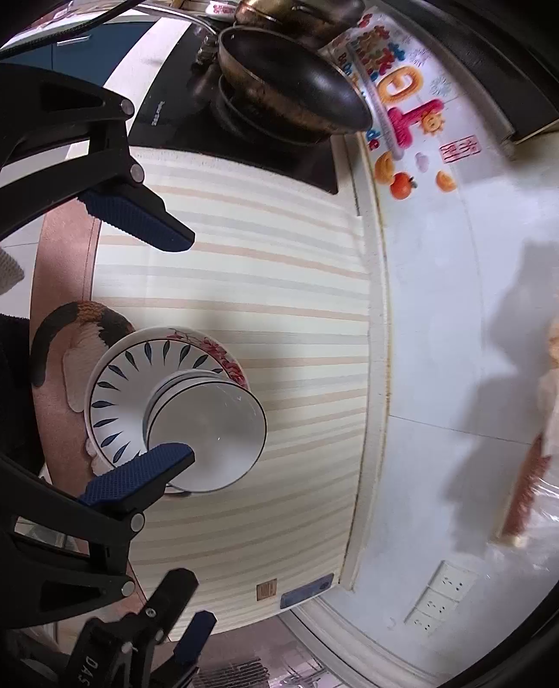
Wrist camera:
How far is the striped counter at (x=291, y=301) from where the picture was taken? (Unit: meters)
0.421 m
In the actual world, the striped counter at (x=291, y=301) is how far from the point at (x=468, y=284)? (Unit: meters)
0.303 m
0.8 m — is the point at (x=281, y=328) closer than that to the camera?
yep
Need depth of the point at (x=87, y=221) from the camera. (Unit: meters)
0.262 m
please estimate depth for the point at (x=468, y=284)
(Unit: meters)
0.332 m
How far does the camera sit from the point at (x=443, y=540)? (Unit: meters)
0.316 m
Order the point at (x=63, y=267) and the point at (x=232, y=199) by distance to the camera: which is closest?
the point at (x=63, y=267)
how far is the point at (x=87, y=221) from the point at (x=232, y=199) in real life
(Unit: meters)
0.221 m
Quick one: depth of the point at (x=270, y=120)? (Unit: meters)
0.309 m
